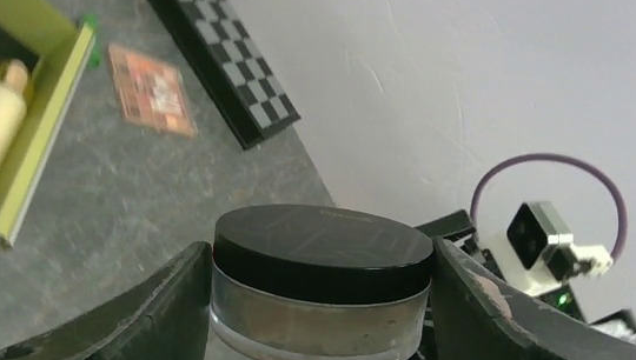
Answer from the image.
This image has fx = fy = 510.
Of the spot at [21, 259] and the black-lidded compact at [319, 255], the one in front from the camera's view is the black-lidded compact at [319, 255].
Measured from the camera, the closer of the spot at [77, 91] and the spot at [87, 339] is the spot at [87, 339].
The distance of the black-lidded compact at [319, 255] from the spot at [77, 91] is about 49.2 cm.
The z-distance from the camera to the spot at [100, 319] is 8.7 cm.
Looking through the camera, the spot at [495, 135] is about 82.0 cm away.
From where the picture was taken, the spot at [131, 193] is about 52.8 cm away.
